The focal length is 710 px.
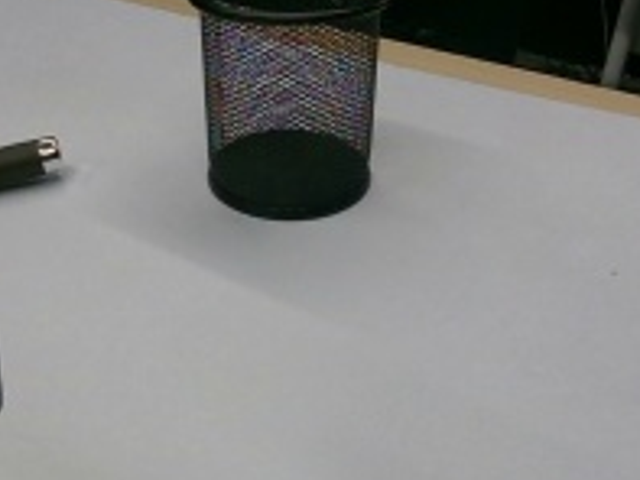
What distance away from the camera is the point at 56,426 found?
0.23 meters

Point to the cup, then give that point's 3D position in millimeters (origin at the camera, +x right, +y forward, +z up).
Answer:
(290, 89), at (-13, 295, 63)

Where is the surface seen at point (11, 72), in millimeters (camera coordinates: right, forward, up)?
(-211, 466, 114)

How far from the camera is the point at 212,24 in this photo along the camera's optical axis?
0.29m

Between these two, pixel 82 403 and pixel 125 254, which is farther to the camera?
pixel 125 254

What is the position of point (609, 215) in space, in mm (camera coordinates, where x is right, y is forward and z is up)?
(136, 346, 12)

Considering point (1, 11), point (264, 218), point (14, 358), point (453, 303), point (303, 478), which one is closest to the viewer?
point (303, 478)

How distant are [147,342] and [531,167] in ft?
0.74

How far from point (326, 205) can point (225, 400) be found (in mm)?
122

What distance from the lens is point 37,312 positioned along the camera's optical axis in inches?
10.77

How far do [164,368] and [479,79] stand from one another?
1.184 ft

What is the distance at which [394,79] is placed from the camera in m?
0.47

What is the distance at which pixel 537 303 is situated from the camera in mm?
292

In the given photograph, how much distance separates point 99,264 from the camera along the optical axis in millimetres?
300

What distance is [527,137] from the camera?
1.345 feet

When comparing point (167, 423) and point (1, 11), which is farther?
point (1, 11)

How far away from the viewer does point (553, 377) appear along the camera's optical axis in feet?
0.85

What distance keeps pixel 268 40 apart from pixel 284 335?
0.386 feet
